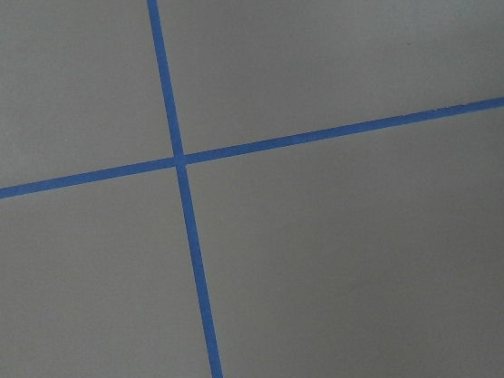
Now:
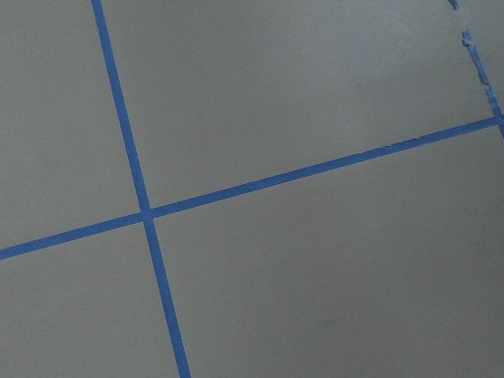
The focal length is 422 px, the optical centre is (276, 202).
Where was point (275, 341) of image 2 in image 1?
[299, 298]
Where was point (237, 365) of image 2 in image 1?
[260, 318]
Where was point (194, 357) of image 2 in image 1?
[218, 306]
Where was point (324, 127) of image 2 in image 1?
[369, 85]
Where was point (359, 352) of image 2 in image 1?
[384, 317]
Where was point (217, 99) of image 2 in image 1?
[259, 47]
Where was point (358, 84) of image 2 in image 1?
[408, 43]
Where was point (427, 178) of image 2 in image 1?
[471, 147]
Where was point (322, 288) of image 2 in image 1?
[352, 250]
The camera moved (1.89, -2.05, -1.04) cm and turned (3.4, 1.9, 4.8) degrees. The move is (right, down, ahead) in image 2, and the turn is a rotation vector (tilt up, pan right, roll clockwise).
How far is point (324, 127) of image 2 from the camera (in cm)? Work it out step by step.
In image 1: (369, 85)
Lens distortion: small
With the camera's turn undone = (369, 85) rotated by (-3.4, -1.9, -4.8) degrees = (344, 106)
Parallax in y = 106 − 127 = -21 px
Pixels from centre = 106 − 202 = -96 px
Depth = (focal length × move down − pixels from centre × move ahead) ÷ parallax = (422 × (-2.05) − (-96) × (-1.04)) ÷ (-21) = (-865.1 − 99.84) ÷ (-21) = -964.94 ÷ (-21) = 45.9 cm
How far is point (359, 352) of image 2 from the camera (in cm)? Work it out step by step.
In image 1: (384, 317)
Lens distortion: small
With the camera's turn undone = (384, 317) rotated by (-3.4, -1.9, -4.8) degrees = (381, 334)
Parallax in x = 381 − 359 = 22 px
Pixels from centre = 381 − 276 = 105 px
Depth = (focal length × move right − pixels from centre × move ahead) ÷ parallax = (422 × 1.89 − 105 × (-1.04)) ÷ 22 = (797.58 − (-109.2)) ÷ 22 = 906.78 ÷ 22 = 41.2 cm
